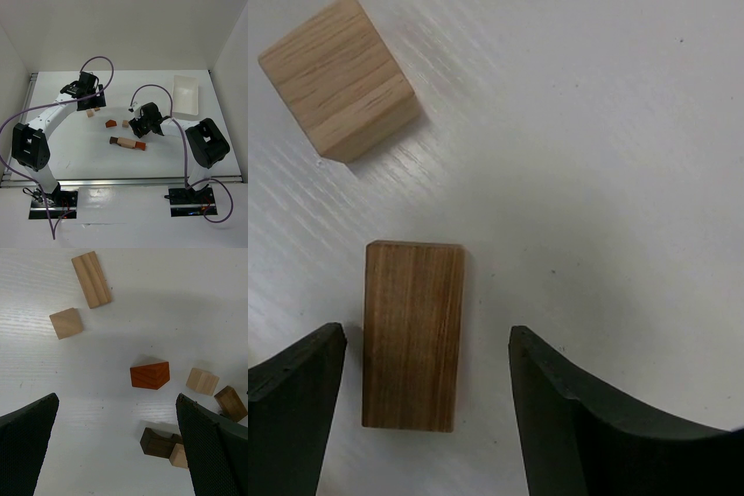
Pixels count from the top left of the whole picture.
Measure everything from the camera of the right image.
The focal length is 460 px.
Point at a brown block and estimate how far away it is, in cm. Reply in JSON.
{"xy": [413, 335], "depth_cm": 13.9}
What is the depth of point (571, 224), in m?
0.15
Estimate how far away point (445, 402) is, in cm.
14.2
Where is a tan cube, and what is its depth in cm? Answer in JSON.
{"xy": [339, 78], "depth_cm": 11.5}
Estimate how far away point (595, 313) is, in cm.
15.3
